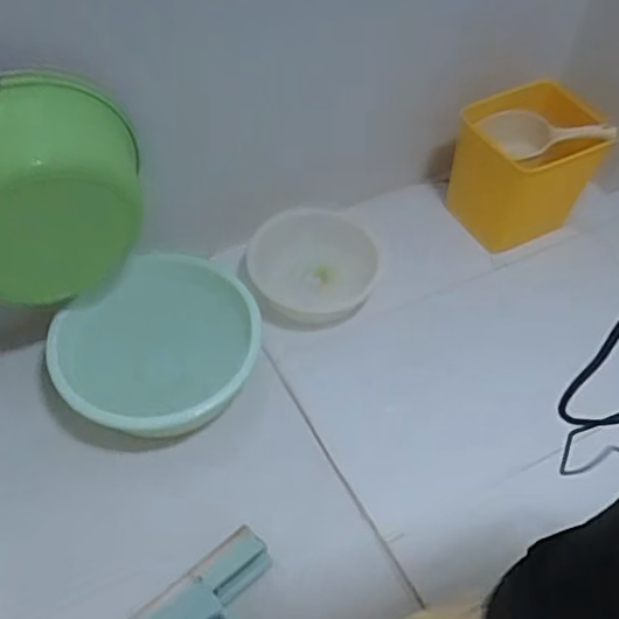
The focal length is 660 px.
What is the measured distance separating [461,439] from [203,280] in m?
0.562

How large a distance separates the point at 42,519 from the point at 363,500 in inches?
23.08

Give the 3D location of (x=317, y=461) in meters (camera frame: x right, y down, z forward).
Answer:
(0.014, 0.283, 1.218)

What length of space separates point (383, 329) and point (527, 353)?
0.310 m

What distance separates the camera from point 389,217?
1373 mm

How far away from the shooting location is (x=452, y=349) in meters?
1.359

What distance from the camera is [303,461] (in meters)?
1.222

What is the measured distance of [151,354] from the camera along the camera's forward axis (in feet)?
3.564

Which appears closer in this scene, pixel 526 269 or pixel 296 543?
pixel 296 543

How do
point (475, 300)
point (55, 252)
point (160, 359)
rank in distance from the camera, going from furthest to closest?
point (475, 300), point (160, 359), point (55, 252)

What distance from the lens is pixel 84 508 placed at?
1214 mm

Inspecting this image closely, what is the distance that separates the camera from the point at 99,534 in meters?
1.203

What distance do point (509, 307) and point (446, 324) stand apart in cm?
14.7

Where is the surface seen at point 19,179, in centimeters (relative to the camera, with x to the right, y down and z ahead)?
(-37.8, -16.9, 86.0)

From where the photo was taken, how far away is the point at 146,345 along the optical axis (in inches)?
42.70

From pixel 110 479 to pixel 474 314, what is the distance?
2.646ft

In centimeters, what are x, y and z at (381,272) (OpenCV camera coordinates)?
(14.4, -7.3, 135.4)

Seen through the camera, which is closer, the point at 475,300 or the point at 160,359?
the point at 160,359

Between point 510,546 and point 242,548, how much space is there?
0.544 meters

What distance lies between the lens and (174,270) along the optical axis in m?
1.133

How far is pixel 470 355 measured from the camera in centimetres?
136.6

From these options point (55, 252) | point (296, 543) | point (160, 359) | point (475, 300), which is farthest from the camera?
point (475, 300)

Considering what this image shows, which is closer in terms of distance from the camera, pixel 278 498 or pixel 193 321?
pixel 193 321
